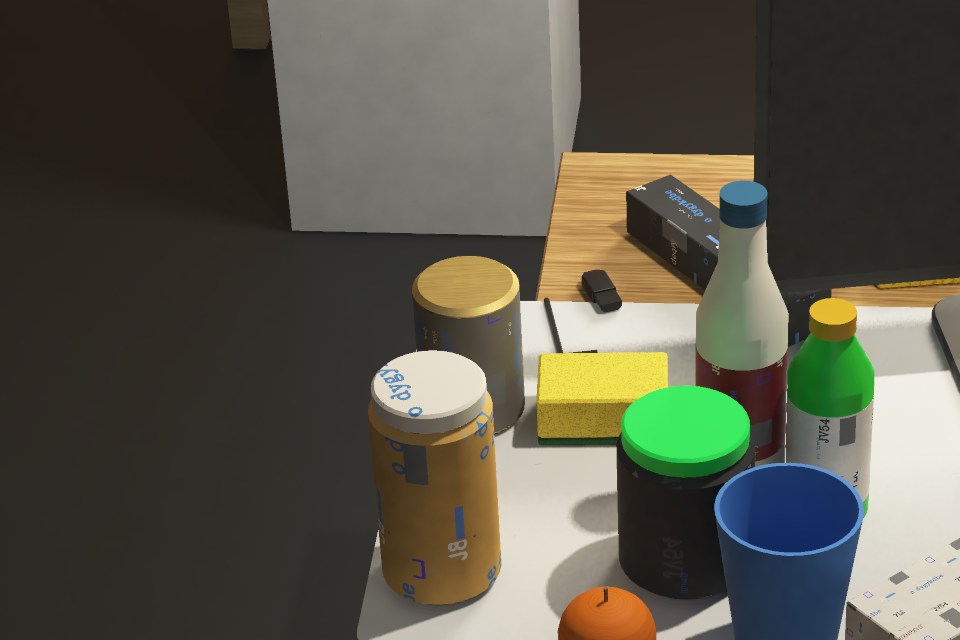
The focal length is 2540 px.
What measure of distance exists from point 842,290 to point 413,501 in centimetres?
47.7

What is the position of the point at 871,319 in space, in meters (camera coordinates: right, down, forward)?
(0.290, 0.000, 1.884)

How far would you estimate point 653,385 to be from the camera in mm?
1762

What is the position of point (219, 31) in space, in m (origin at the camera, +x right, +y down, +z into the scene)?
(-0.383, -0.424, 3.740)

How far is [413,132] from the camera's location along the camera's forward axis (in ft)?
10.380

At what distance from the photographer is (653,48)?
3.632m

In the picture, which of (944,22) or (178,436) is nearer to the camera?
(944,22)

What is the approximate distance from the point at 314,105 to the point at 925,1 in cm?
159.0

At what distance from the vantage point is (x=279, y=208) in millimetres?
3322

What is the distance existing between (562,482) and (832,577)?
27.1cm

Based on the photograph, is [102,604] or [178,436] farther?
[178,436]

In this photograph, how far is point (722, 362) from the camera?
1643mm

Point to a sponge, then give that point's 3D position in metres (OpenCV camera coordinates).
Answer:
(592,394), at (0.078, 0.051, 1.756)

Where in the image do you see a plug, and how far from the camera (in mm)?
[601,290], 1914 mm

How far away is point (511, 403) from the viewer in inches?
70.10

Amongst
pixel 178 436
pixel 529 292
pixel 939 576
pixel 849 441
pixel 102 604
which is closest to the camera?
pixel 939 576

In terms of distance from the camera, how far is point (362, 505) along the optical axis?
2.799 m

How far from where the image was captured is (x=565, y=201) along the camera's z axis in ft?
6.706

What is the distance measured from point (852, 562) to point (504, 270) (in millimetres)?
355
